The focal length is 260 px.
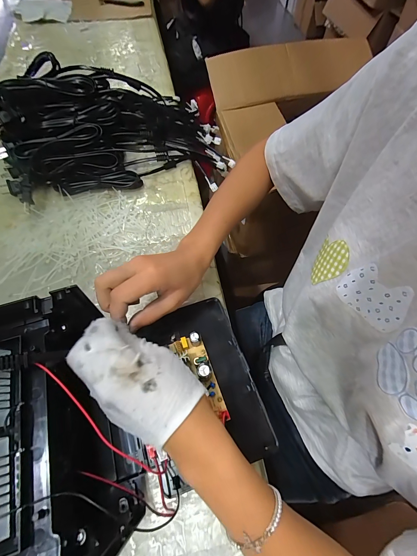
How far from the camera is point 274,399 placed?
1.426 feet

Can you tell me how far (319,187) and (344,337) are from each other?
182 millimetres

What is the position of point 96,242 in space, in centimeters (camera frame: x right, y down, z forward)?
(-17.5, -5.4, 40.8)

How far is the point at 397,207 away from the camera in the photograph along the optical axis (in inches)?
8.48

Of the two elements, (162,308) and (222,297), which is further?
(222,297)

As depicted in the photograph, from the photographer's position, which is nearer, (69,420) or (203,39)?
(69,420)

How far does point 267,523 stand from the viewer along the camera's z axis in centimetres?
18.7

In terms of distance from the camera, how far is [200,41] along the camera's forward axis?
1.09 meters

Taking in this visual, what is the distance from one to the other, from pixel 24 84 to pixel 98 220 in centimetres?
23.6

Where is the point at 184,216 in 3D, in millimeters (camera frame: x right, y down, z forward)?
(-41, -103, 442)

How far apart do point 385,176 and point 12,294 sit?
46.7 centimetres

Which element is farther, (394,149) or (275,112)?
(275,112)

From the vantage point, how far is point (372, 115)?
242 millimetres

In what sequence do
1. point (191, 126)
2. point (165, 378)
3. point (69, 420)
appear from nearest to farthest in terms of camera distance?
point (165, 378) → point (69, 420) → point (191, 126)

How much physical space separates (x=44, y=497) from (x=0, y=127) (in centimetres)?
51.6

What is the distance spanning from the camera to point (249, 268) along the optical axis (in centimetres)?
84.4

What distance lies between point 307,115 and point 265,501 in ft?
1.33

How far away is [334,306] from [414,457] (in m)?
0.14

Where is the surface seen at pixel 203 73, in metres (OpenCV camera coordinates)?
(-0.021, -0.860, 1.130)

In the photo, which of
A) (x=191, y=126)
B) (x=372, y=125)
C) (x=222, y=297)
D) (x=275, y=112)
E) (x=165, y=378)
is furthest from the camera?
(x=275, y=112)

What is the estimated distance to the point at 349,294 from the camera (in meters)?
0.26

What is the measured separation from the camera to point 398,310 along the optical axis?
221 millimetres

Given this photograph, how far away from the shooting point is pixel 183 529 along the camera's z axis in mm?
250
